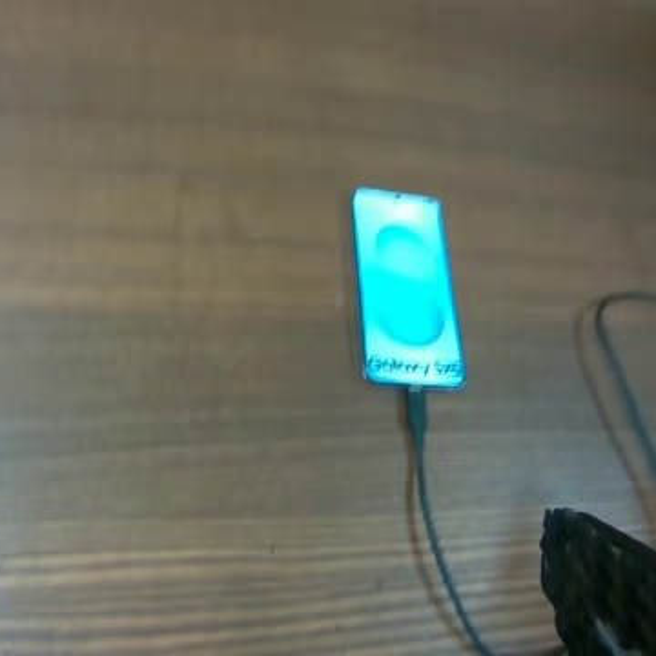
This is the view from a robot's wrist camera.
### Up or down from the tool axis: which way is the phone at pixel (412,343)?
Go down.

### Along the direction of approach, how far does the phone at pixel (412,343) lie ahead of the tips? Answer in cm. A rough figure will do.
27 cm ahead.

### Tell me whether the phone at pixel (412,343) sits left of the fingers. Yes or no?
No

